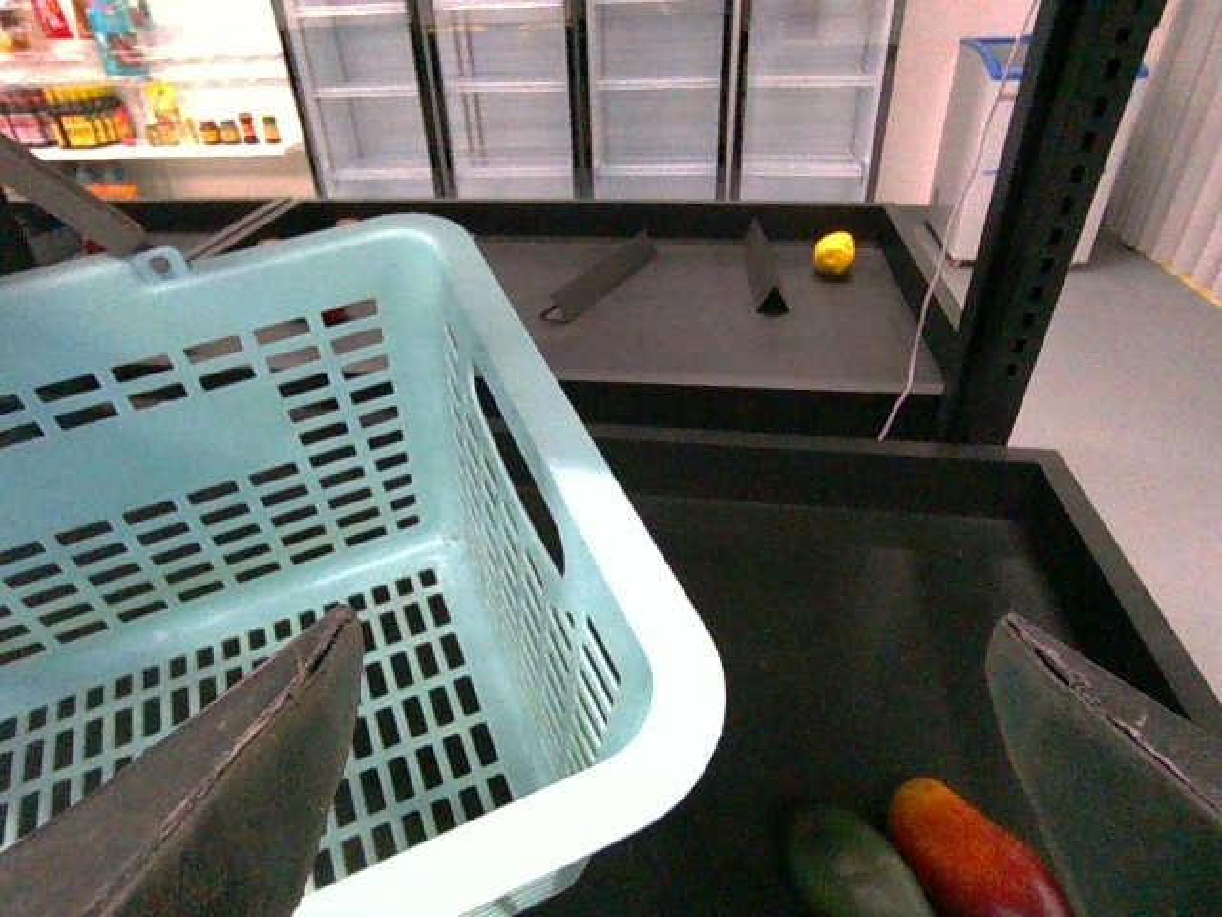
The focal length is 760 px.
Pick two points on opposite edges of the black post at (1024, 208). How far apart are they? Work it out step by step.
Real span ≈ 7.4 cm
Opposite edges: (993, 197), (1079, 228)
Apparent span = √((1079 - 993)² + (228 - 197)²) = 91 px
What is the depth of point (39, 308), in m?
0.30
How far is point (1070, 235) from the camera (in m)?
0.64
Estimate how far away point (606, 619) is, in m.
0.22
